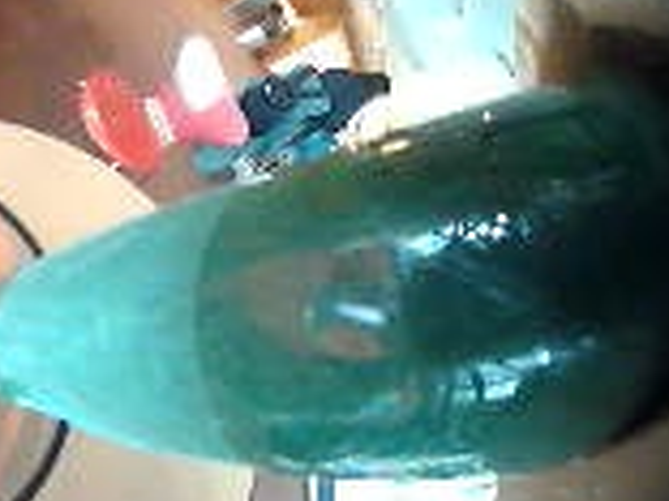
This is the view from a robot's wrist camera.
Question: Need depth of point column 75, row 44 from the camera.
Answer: The depth is 1204 millimeters.

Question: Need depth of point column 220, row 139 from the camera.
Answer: The depth is 1156 millimeters.

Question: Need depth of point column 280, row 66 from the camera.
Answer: The depth is 5766 millimeters.

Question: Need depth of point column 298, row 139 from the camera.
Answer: The depth is 2563 millimeters.

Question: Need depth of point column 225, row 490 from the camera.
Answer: The depth is 501 millimeters.

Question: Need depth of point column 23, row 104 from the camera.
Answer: The depth is 826 millimeters.

